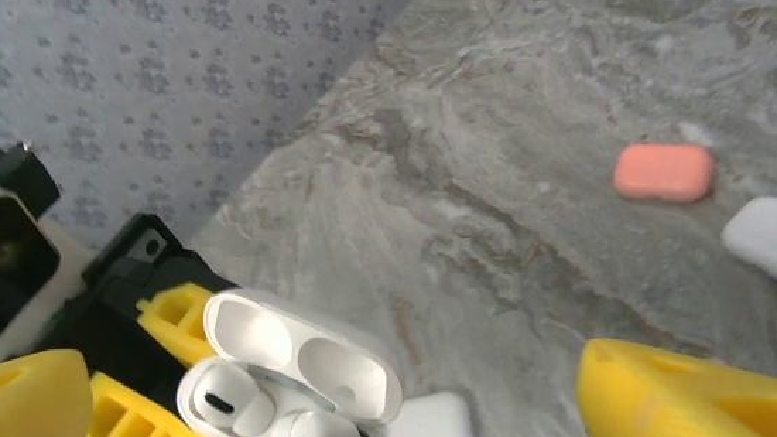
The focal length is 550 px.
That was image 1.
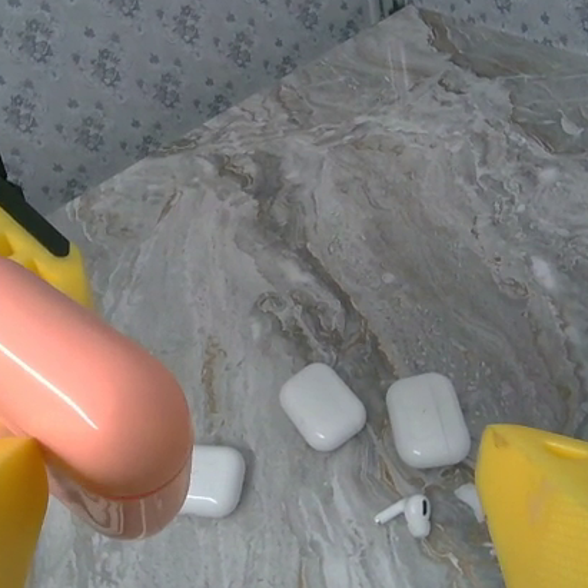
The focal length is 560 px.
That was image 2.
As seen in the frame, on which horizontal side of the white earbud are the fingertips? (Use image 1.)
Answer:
right
